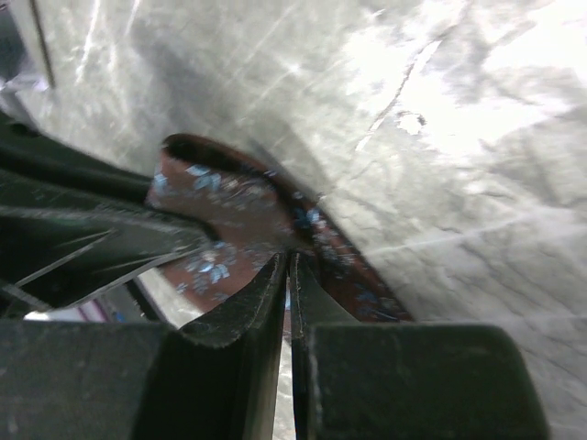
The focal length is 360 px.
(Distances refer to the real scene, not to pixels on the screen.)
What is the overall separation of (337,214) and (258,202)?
3.0 centimetres

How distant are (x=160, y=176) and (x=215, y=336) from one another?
0.08m

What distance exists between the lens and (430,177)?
0.11 meters

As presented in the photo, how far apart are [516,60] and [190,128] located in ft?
0.47

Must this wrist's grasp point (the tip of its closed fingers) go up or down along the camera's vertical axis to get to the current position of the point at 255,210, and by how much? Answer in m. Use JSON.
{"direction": "up", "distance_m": 0.021}

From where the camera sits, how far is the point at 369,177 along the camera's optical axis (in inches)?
4.73

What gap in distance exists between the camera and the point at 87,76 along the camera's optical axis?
0.24 metres

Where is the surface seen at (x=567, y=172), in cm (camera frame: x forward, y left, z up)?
(8.4, -6.3, 1.1)

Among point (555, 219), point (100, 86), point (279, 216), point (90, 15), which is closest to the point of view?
point (555, 219)

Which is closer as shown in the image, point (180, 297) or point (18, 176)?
point (18, 176)

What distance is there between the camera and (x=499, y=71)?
86 millimetres

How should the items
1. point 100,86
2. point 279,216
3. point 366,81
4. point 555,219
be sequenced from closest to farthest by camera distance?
point 555,219, point 366,81, point 279,216, point 100,86

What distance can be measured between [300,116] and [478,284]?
81 mm

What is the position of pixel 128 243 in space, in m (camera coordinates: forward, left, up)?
(0.150, 0.072, -0.011)

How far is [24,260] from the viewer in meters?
0.14

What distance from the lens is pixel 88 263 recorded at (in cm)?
15.7

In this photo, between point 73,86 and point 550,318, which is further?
point 73,86

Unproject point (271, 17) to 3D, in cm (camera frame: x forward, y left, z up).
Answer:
(12.4, 1.0, 6.9)

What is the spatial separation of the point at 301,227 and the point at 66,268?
0.11 meters

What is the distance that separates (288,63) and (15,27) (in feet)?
0.82

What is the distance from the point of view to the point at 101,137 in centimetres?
25.7

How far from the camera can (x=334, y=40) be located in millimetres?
112

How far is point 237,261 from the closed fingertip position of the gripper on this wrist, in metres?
0.02

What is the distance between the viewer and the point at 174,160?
0.12 meters

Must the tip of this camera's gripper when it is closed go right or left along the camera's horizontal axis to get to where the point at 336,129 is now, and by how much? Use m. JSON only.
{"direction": "right", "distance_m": 0.017}

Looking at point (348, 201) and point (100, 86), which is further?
point (100, 86)

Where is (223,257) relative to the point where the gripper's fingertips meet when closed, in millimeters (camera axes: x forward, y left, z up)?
(9, 28, 1)
